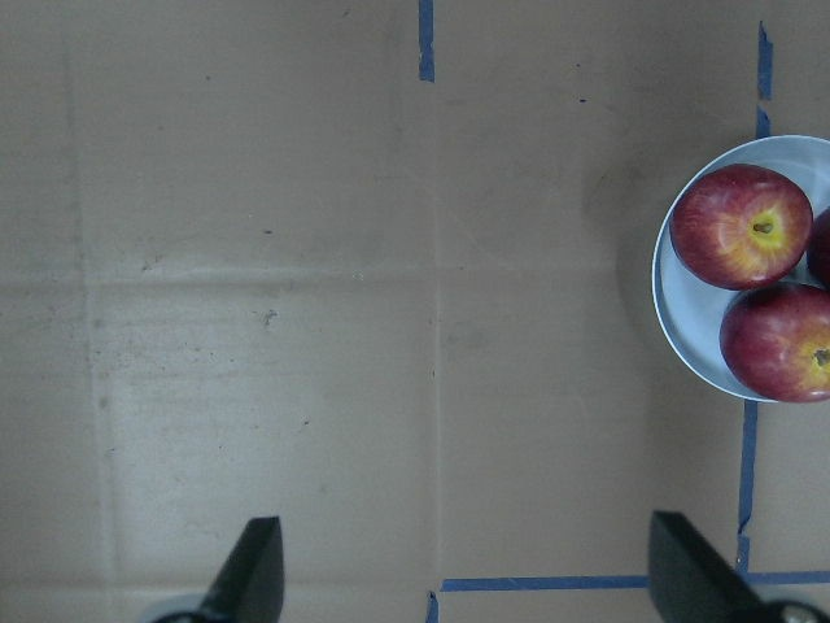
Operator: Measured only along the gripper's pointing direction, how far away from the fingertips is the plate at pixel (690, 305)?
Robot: 26.9cm
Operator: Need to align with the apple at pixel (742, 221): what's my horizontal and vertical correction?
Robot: Right by 17.9cm, then up by 9.2cm
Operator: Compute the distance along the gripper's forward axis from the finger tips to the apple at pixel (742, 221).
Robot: 20.9cm
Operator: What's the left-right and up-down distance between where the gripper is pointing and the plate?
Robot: Right by 17.7cm, then up by 3.6cm
